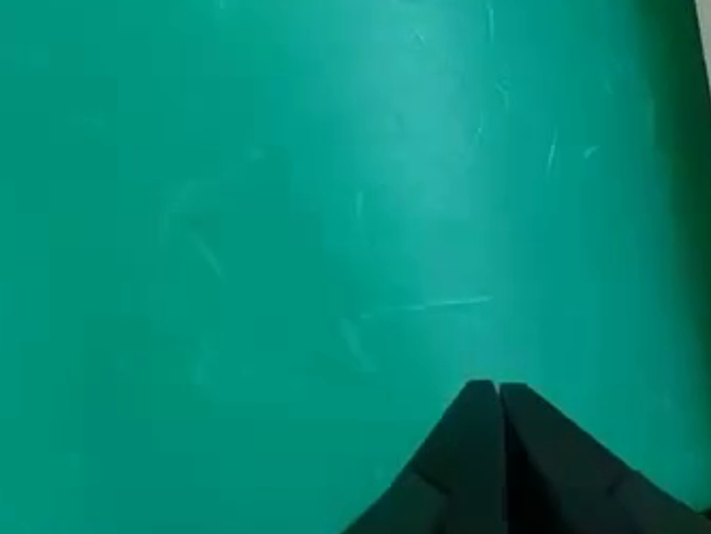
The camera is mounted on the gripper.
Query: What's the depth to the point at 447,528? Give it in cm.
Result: The point at 447,528 sits 6 centimeters from the camera.
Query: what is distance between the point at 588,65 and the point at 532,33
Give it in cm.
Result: The point at 532,33 lies at a distance from the point at 588,65 of about 3 centimeters.
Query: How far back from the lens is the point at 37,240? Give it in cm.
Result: The point at 37,240 sits 27 centimeters from the camera.
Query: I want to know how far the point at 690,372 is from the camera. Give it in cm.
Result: Looking through the camera, the point at 690,372 is about 30 centimeters away.
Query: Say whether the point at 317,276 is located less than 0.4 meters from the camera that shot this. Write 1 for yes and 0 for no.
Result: 1
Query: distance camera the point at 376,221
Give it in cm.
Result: In camera coordinates, the point at 376,221 has a depth of 28 centimeters.
